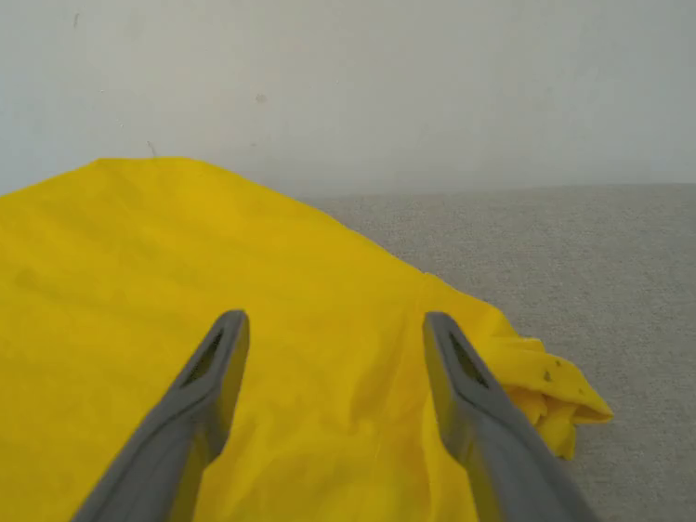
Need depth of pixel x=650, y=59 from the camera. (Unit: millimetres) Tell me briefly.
Pixel x=650, y=59 is at a depth of 409 millimetres.
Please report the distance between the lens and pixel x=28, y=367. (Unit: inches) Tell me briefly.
The camera is separated from pixel x=28, y=367 by 8.9 inches.
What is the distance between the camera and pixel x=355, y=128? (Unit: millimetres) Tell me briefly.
Pixel x=355, y=128 lies at roughly 457 millimetres from the camera.
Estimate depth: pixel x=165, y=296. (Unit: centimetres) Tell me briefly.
The camera sees pixel x=165, y=296 at a depth of 26.6 centimetres.
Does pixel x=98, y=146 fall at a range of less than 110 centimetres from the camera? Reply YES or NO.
YES
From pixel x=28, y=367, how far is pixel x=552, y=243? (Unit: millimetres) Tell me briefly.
Between pixel x=28, y=367 and pixel x=552, y=243, the distance is 313 millimetres.
